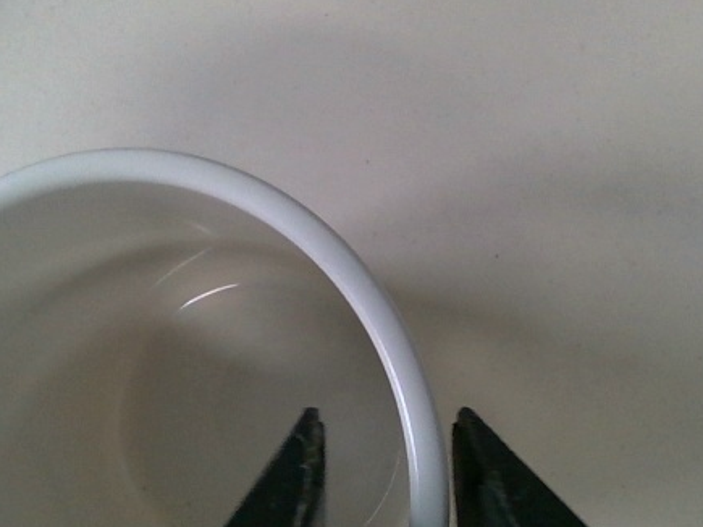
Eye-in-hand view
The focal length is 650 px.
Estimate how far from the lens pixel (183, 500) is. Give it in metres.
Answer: About 0.165 metres from the camera.
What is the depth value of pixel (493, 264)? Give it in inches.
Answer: Depth: 6.7 inches.
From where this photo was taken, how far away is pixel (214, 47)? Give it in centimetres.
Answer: It's about 19.1 centimetres away.
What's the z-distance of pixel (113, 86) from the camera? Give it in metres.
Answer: The depth is 0.193 metres.
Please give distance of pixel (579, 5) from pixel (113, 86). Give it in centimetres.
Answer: Looks like 13.6 centimetres.
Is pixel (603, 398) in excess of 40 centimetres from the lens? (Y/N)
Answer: N
